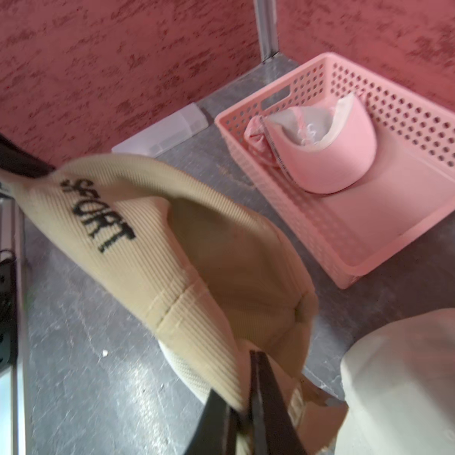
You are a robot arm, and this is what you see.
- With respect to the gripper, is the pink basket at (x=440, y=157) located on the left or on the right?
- Right for the pink basket at (x=440, y=157).
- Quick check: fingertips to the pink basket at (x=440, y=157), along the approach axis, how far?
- 32.1 cm from the fingertips.
